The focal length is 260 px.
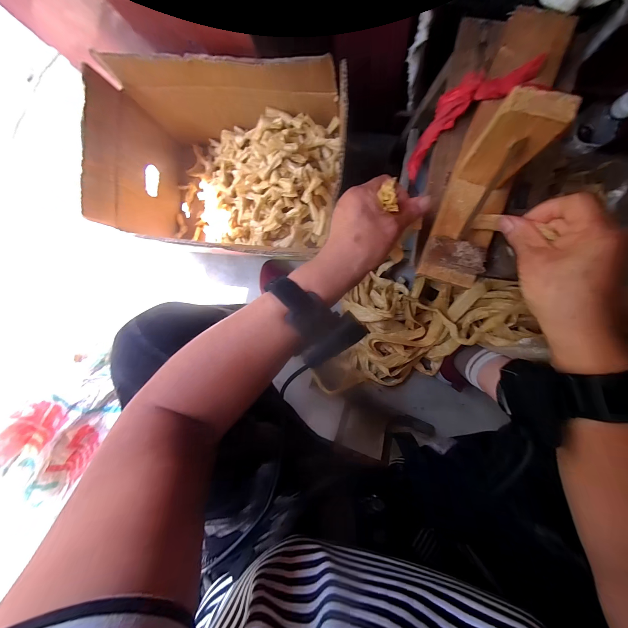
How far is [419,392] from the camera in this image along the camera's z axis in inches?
26.78

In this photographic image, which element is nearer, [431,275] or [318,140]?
[431,275]

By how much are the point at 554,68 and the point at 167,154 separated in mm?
737

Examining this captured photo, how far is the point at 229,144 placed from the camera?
0.607m

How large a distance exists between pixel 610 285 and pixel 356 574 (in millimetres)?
282

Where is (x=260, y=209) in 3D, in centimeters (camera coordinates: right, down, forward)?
(-10.3, -20.2, 51.0)

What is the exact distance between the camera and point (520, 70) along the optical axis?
263 mm

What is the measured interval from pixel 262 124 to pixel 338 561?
2.195 feet

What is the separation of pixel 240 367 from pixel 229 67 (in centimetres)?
49.1

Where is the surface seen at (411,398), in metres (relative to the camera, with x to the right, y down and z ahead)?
(0.248, 0.215, 0.675)

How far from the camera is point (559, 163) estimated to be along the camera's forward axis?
1.675 feet

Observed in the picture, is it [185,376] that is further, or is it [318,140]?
[318,140]

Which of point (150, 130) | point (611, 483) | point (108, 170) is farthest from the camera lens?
point (150, 130)

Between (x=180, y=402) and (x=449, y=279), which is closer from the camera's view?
(x=180, y=402)

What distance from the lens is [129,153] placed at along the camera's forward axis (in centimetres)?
55.7

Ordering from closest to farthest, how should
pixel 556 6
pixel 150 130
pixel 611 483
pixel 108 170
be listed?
pixel 611 483, pixel 556 6, pixel 108 170, pixel 150 130

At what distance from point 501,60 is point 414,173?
4.96 inches

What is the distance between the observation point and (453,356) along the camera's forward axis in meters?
0.577

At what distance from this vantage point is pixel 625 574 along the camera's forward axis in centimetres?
19.1

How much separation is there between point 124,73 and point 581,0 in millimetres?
657

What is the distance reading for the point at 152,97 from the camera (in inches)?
21.04

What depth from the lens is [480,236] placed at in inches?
11.16

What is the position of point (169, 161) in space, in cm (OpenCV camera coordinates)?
(-36.4, -38.6, 66.8)
